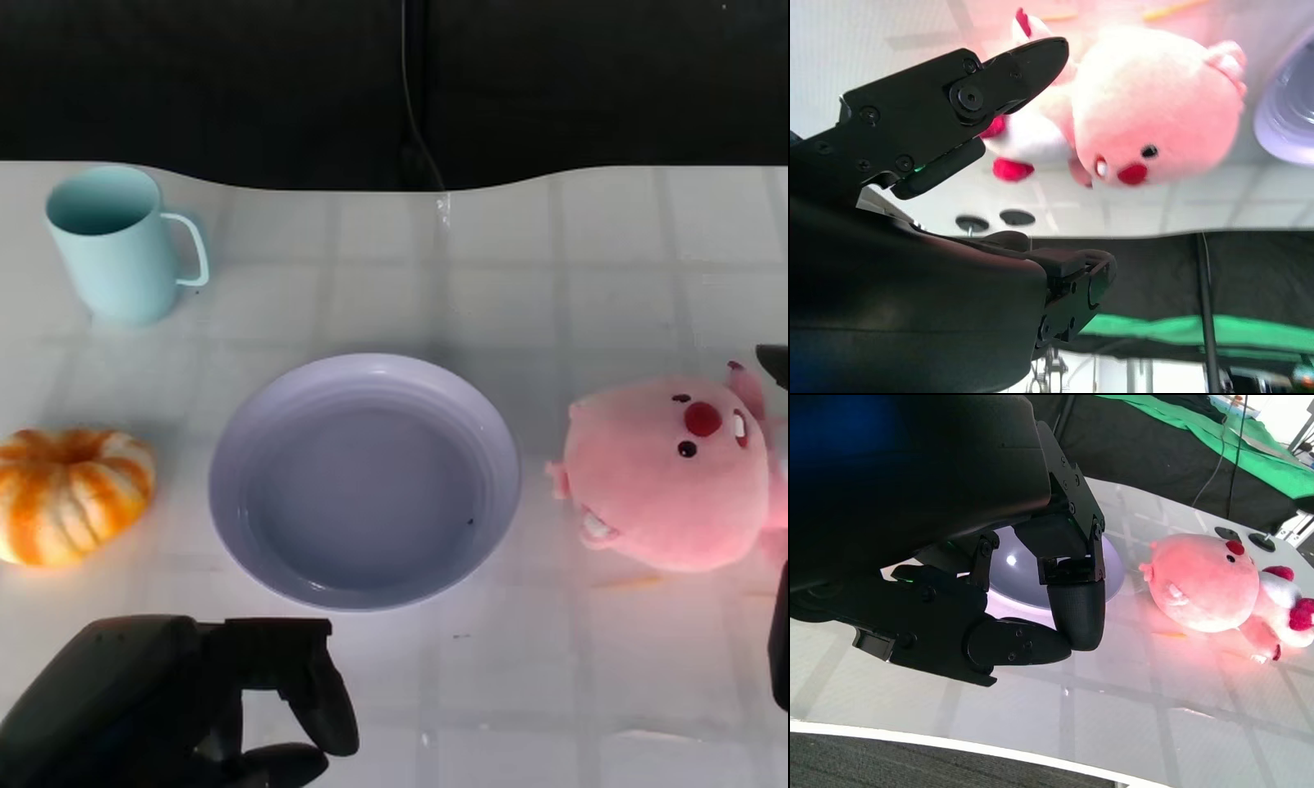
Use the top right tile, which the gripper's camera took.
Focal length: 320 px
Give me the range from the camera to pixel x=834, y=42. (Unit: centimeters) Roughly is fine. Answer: Depth: 25 cm.
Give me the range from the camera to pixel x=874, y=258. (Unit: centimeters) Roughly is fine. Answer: Depth: 6 cm.
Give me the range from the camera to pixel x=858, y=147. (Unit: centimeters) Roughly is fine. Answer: Depth: 7 cm.
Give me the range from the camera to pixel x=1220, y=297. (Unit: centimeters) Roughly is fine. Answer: Depth: 69 cm.
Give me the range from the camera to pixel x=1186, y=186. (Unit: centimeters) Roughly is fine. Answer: Depth: 40 cm.
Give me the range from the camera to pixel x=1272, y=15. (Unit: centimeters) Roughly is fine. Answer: Depth: 21 cm.
